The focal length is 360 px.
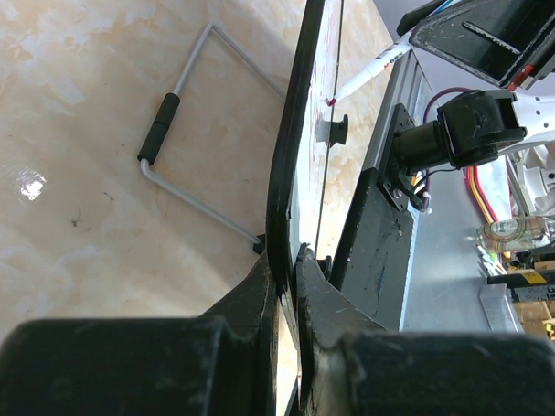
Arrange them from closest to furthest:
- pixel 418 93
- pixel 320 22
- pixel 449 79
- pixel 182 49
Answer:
pixel 320 22 → pixel 182 49 → pixel 418 93 → pixel 449 79

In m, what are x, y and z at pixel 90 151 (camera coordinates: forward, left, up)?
(0.197, 0.103, 0.031)

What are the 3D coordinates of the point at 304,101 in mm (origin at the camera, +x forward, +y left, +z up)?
(93, -7, 28)

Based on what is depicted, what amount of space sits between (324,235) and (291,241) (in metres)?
0.254

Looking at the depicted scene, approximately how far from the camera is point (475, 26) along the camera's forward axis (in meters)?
0.233

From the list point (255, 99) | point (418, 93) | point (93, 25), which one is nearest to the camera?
point (93, 25)

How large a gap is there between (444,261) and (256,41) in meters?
0.468

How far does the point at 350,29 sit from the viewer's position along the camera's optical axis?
19.94 inches

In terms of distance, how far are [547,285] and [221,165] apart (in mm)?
708

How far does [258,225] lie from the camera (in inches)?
11.09

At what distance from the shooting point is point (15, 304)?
158mm

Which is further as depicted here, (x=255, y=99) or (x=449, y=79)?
(x=449, y=79)

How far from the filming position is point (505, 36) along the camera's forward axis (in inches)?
9.42

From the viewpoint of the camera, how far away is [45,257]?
17.0 centimetres

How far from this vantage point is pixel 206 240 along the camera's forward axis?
24.2 centimetres

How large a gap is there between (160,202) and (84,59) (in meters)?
0.091

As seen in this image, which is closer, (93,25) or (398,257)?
(93,25)

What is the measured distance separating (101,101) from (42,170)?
5.5cm

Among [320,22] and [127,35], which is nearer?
[320,22]

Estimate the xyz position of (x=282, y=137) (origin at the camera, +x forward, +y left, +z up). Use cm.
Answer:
(8.8, -0.1, 1.7)

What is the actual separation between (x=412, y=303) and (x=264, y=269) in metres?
0.407

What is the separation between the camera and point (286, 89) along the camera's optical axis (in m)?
0.349

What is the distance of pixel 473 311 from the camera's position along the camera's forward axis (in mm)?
653
